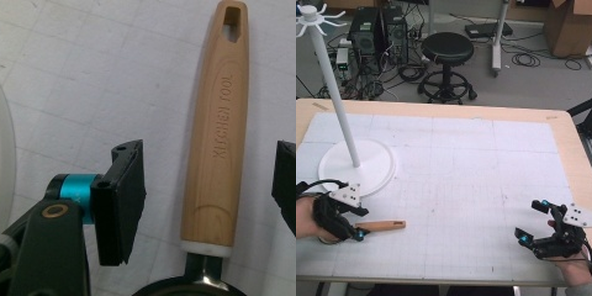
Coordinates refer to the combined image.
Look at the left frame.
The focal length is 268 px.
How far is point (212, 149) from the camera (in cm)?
10.6
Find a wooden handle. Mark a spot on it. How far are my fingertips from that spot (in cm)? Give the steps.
Where the fingertips would meet: pixel (208, 163), depth ≈ 11.2 cm
Wooden handle: pixel (218, 130), depth ≈ 10.8 cm
Forward = object depth − fingertip depth = 10.8 − 11.2 = -0.4 cm
Right of the fingertips ≈ 0.4 cm
Down from the fingertips ≈ -1.4 cm
Straight-line distance = √(forward² + right² + down²) = √((-0.4)² + 0.4² + (-1.4)²) = 1.5 cm
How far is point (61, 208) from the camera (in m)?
0.064
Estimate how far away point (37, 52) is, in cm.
13.3
